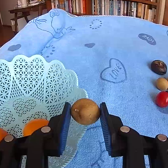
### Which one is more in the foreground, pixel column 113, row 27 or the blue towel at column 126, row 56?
The blue towel at column 126, row 56, I think.

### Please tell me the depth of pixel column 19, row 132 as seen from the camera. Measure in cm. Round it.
Close to 16 centimeters.

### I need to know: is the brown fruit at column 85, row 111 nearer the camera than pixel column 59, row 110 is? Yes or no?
Yes.

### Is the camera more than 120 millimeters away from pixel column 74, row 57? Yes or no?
Yes.

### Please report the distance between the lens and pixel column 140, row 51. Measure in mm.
Approximately 315 millimeters.

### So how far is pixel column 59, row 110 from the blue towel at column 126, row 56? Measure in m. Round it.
Around 0.21 meters, point to point.

